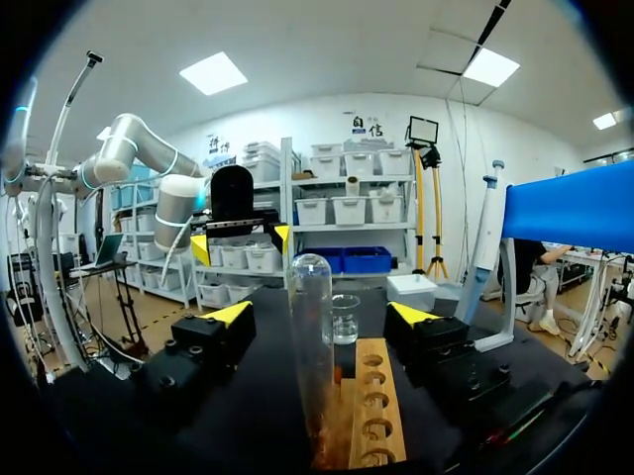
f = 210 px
Can you tell me whether the spot at (299, 144) or the tube at (312, 337) is closer to the camera?
The tube at (312, 337)
Can you tell me whether the spot at (228, 398) or the spot at (189, 213) is closer to the camera?
The spot at (228, 398)
Under 3.8 meters from the camera, the spot at (446, 183)? Write 1 for yes and 0 for no.
1
Let me know the depth of the spot at (353, 243).
Around 2.34 meters
Based on this photo, what's the distance between the tube at (312, 337) and the spot at (446, 183)?
Around 2.57 meters
How far into the scene is the spot at (327, 87), counting from the camera?
Around 2.13 meters
Give the 3D distance separating the spot at (327, 87) and the spot at (189, 213).
Around 2.48 meters
